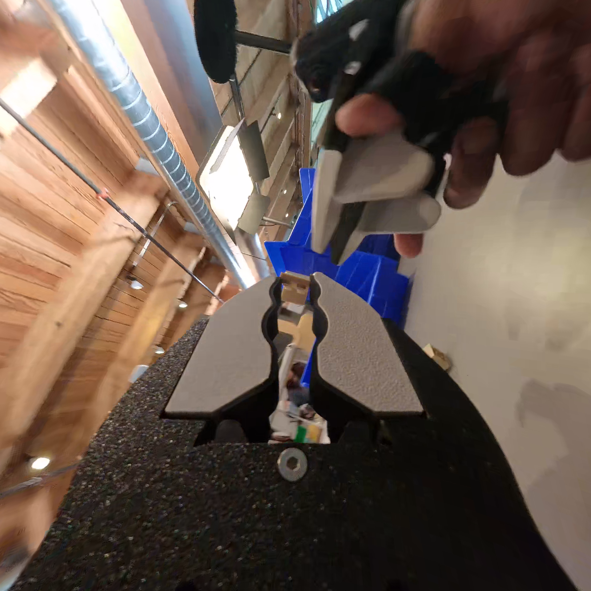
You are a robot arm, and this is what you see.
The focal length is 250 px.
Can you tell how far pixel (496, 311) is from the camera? 16.4 cm
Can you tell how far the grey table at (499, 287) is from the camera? 17.0 cm
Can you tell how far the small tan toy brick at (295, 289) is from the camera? 13.9 cm
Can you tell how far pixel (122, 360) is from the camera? 344.0 cm
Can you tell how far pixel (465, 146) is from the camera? 12.6 cm
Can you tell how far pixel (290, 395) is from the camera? 76.2 cm
